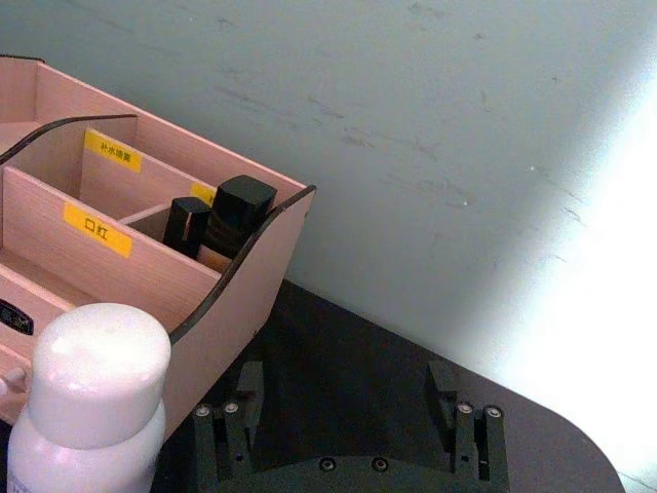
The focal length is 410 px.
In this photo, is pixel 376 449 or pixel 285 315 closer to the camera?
pixel 376 449

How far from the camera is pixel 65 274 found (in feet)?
0.861

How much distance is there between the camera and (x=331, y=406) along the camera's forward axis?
312 mm

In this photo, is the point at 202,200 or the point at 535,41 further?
the point at 535,41

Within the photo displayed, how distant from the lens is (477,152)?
14.28 inches

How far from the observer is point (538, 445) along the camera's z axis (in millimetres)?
359

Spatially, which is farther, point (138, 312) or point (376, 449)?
point (376, 449)

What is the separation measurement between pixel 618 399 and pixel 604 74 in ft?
1.034

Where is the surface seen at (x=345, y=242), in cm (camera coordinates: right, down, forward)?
(2.1, -0.4, 42.9)

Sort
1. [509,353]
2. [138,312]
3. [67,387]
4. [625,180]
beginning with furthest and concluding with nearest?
[509,353]
[625,180]
[138,312]
[67,387]

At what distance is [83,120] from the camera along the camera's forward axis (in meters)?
0.288

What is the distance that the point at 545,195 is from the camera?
360mm

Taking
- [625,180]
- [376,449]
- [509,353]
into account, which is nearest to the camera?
[376,449]

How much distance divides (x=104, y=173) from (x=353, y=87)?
0.224 m

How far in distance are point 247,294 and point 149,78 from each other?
29.5 cm

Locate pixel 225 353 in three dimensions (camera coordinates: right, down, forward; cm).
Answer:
(-7.1, 7.6, 28.6)

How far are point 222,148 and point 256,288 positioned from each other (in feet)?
0.396

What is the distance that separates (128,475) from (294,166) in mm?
333

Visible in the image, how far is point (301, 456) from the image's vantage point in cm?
26.6

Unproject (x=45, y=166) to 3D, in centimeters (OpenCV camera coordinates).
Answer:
(-19.2, -5.5, 27.5)

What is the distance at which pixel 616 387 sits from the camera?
404mm

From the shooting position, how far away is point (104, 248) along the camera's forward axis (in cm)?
24.3

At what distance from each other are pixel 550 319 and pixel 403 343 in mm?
146
